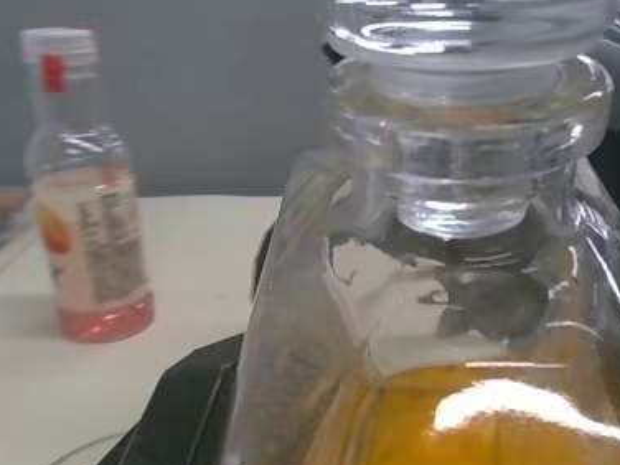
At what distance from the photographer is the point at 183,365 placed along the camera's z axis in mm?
74

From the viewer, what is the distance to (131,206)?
17.51 inches

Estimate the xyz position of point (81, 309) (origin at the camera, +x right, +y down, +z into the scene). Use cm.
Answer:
(-14.5, 5.0, 43.4)

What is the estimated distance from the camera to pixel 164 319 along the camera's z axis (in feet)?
1.545

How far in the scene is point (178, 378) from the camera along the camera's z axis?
71 mm

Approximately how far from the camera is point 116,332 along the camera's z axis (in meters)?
0.441

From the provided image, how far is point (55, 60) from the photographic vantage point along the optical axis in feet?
1.338

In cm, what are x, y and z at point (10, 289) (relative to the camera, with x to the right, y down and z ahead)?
(-22.5, 4.4, 52.1)

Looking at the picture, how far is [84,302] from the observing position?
1.419 feet

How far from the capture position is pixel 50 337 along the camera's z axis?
451 mm

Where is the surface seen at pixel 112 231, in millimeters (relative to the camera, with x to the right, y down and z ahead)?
(-123, 0, 431)

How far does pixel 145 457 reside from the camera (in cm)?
6.2
